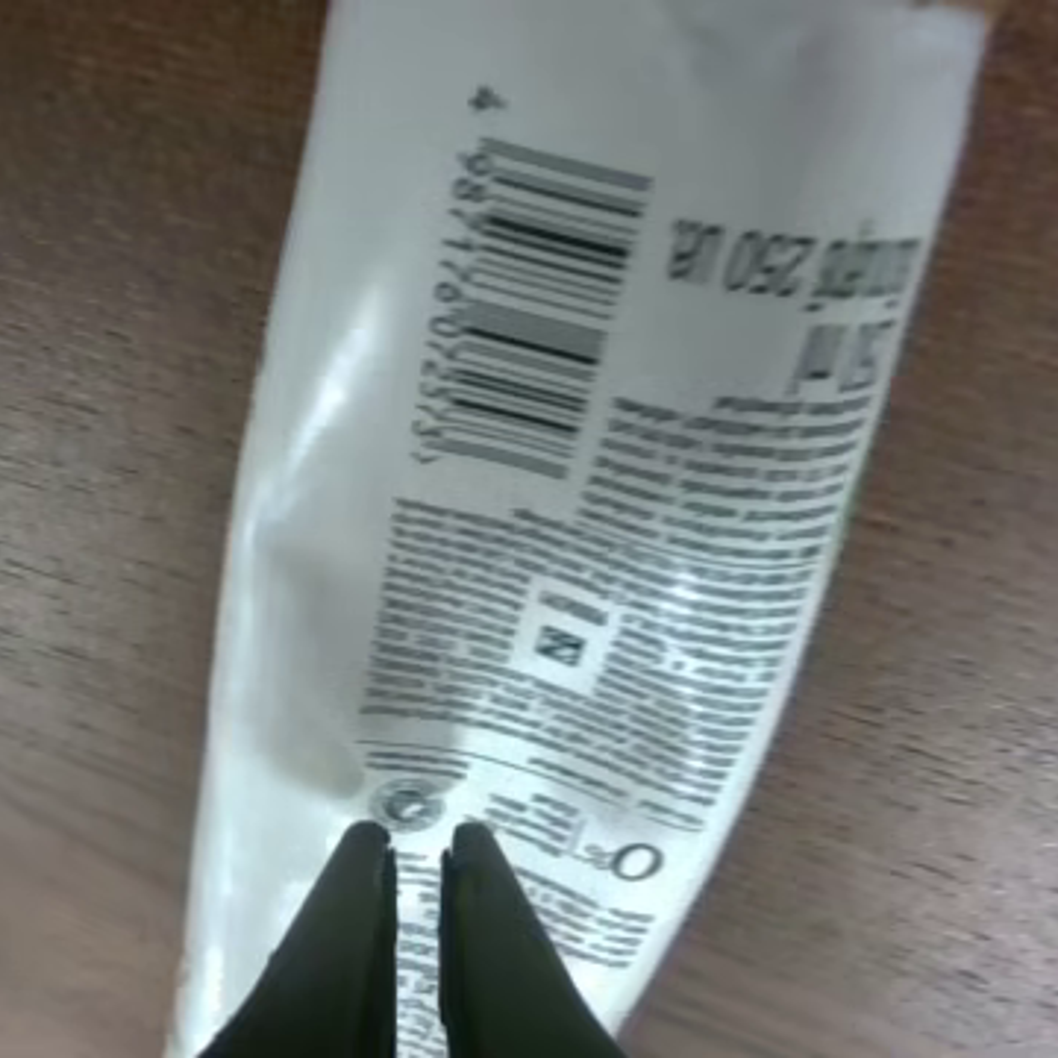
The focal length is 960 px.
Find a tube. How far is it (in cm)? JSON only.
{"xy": [627, 186], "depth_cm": 10.3}
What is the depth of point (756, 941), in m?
0.141
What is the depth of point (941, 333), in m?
0.102
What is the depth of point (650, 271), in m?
0.106
